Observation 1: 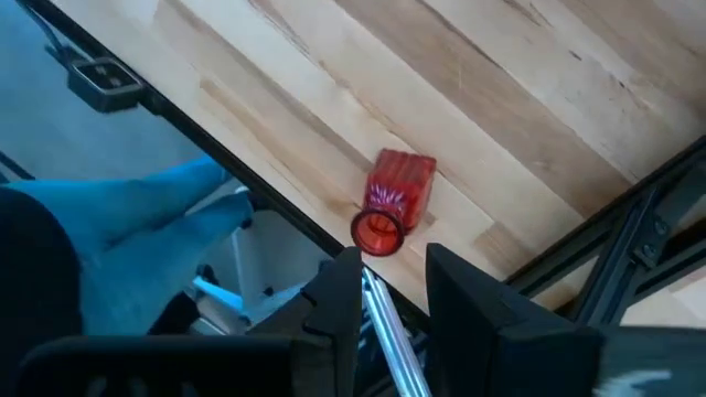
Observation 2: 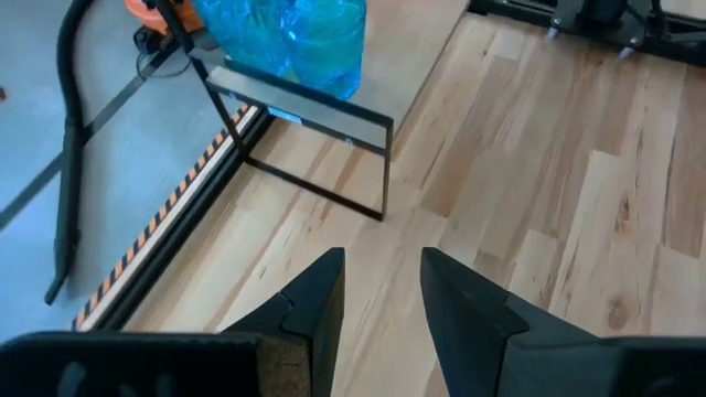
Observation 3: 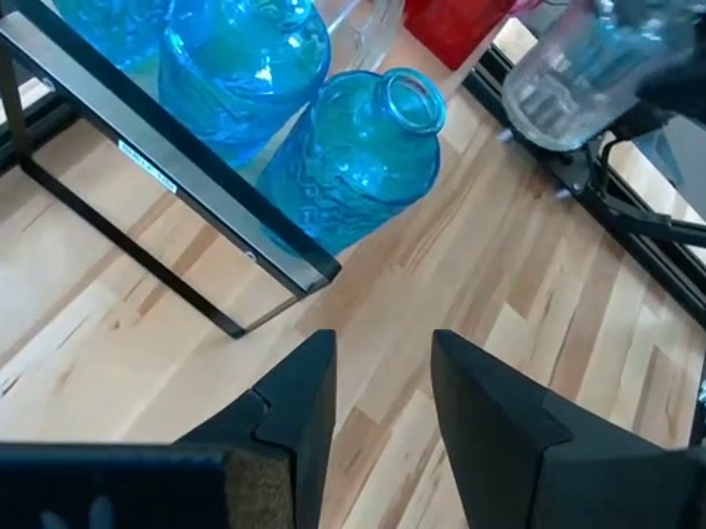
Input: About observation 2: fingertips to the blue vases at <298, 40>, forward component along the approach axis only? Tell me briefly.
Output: Approximately 20 centimeters.
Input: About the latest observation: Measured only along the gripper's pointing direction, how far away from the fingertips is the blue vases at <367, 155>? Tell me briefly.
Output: 9 centimeters along the approach axis.
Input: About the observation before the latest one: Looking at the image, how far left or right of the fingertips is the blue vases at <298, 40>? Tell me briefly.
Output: Estimate: 5 centimeters left.
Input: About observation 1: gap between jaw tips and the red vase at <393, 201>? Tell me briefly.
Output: 15 centimeters from the fingertips.
